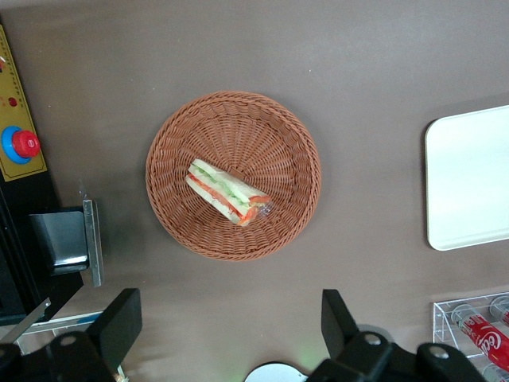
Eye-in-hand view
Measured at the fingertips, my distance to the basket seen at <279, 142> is 16.0 inches.
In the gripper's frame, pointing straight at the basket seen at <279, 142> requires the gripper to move up.
